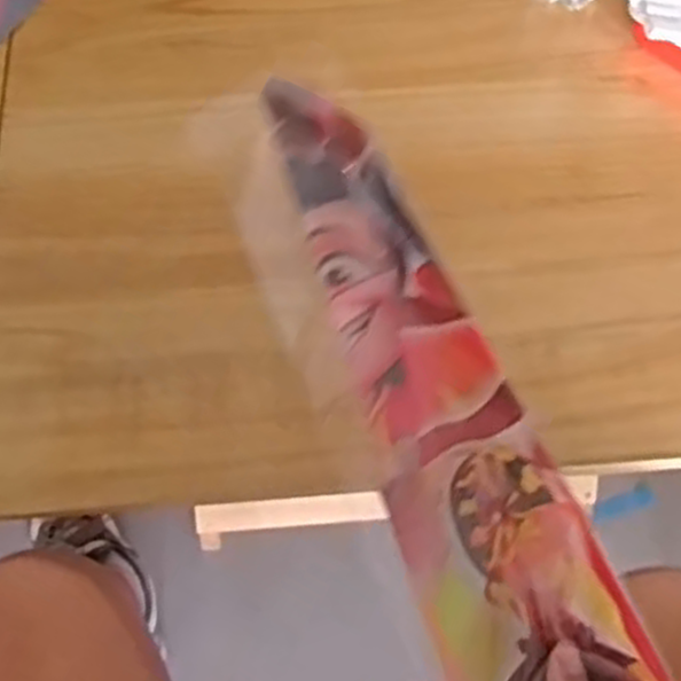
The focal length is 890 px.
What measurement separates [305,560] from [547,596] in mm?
618

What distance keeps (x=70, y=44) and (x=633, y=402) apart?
0.610 m

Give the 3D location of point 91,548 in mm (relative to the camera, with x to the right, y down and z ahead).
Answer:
(-284, 232, 1021)

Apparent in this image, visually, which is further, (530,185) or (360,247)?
(530,185)

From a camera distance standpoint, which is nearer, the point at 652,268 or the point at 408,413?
the point at 408,413

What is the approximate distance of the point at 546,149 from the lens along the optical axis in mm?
800

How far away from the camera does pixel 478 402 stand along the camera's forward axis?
1.789 feet

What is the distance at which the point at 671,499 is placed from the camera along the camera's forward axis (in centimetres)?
121.1

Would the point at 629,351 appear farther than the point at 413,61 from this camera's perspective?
No

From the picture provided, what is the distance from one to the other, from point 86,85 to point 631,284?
522mm

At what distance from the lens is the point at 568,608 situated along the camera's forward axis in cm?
50.1

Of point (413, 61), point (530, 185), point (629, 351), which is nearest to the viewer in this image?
point (629, 351)

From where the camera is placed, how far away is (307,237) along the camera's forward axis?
2.059ft

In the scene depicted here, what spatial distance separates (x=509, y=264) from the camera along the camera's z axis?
73.2cm

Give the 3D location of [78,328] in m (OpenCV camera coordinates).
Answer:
(-0.214, -0.011, 0.712)

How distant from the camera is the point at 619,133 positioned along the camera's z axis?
2.673ft

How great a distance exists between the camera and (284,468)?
2.056 ft

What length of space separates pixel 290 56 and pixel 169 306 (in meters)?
0.286

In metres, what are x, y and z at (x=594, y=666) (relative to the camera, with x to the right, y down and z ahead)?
(0.129, 0.164, 0.493)

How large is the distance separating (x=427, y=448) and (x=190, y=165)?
369mm

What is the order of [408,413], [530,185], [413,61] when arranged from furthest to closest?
1. [413,61]
2. [530,185]
3. [408,413]

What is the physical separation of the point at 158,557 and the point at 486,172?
64.8 cm

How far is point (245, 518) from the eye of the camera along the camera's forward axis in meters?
1.075
